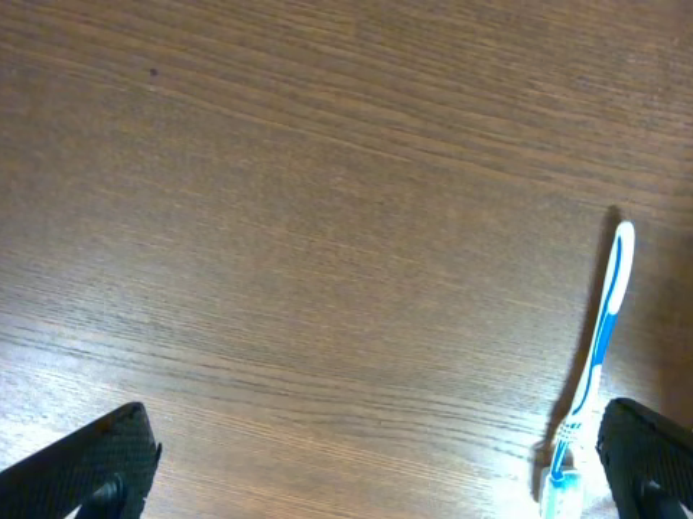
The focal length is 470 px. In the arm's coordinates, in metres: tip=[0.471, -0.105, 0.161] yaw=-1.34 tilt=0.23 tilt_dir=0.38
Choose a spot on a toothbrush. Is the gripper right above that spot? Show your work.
Toothbrush: pixel (562, 489)
Where the gripper would land: (392, 251)
Error right in the picture: about 0.105 m
Error up in the picture: about -0.144 m
Picture right, in the arm's axes = (cos(yaw), sin(yaw)) = (cos(-1.34), sin(-1.34)) = (0.229, -0.973)
Picture up, in the arm's axes = (-sin(yaw), cos(yaw)) = (0.973, 0.229)
Move = error right * picture right + error up * picture up = 0.105 * (0.229, -0.973) + (-0.144) * (0.973, 0.229) = (-0.116, -0.135) m
Target = tip + move = (0.471, -0.105) + (-0.116, -0.135) = (0.355, -0.240) m
Length of the move = sqrt((-0.116)^2 + (-0.135)^2) = 0.178 m
Lined up (within 0.02 m)? 0.178 >= 0.02, so no
